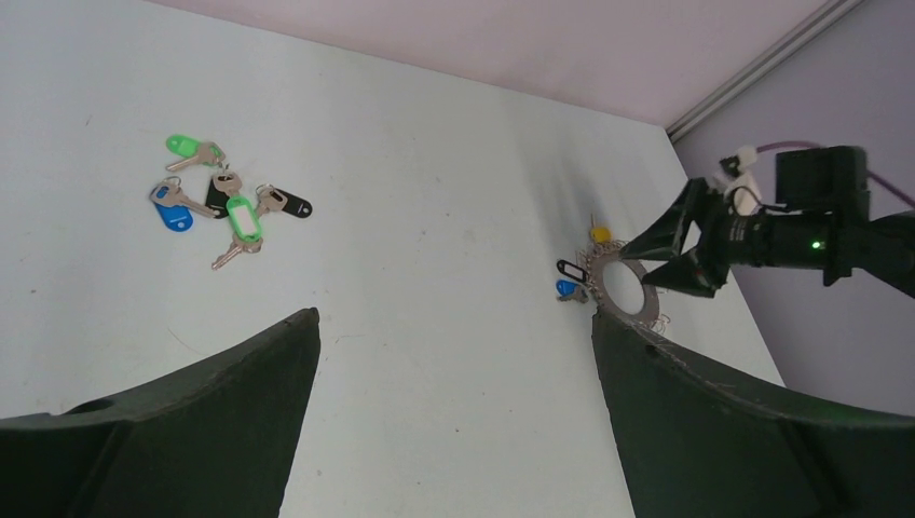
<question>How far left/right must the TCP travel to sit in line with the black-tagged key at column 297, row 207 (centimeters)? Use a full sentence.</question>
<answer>Measured sideways from the fingers, the position of the black-tagged key at column 297, row 207 is 16.6 centimetres left.</answer>
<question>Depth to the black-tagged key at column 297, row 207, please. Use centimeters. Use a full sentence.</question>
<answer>The range from the camera to the black-tagged key at column 297, row 207 is 47.6 centimetres.</answer>
